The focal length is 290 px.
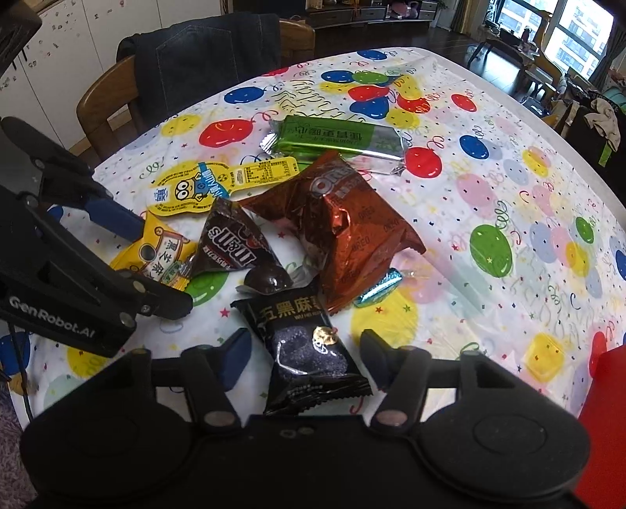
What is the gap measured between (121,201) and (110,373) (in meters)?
0.197

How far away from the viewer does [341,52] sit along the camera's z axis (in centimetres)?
183.3

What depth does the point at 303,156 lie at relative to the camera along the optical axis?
229mm

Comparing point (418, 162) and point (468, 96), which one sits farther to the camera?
point (468, 96)

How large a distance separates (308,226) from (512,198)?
9.00 inches

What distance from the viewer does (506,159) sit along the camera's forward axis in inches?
10.65

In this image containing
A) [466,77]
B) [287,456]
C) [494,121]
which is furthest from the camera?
[466,77]

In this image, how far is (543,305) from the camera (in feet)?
0.608

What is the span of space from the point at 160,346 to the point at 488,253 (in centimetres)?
25.2

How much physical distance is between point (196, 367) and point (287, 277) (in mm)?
102

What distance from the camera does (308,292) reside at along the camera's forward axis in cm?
15.7

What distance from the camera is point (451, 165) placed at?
0.250m

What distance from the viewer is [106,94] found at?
31.3 centimetres

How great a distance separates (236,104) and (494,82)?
309.6cm

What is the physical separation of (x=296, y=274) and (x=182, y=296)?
0.239 ft

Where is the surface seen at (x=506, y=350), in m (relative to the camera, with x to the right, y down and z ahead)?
(0.143, 0.060, 0.169)

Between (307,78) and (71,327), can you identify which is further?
(307,78)

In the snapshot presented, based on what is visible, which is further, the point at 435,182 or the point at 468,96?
the point at 468,96

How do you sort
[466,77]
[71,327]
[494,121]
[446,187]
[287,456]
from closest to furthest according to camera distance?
[287,456], [71,327], [446,187], [494,121], [466,77]

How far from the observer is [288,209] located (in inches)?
6.59

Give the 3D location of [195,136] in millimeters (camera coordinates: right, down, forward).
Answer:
(-110, -127, 250)

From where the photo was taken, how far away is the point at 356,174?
0.166 meters

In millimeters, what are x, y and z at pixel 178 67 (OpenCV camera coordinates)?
(-211, -327, 360)
